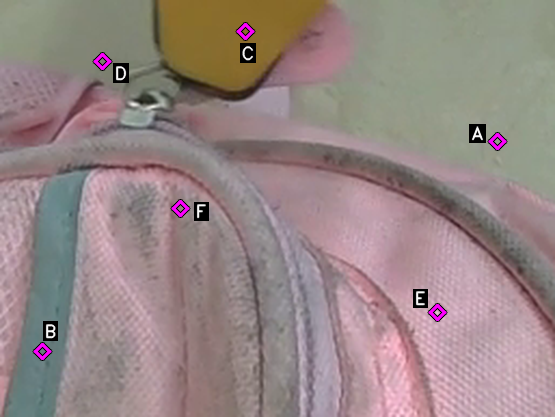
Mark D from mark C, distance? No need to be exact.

Approx. 265 mm

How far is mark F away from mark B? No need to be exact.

Approx. 36 mm

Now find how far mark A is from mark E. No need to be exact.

Approx. 182 mm

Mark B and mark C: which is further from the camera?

Mark B

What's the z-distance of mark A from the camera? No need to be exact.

Approx. 323 mm

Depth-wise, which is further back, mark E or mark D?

Mark D

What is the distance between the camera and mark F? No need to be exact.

Approx. 145 mm

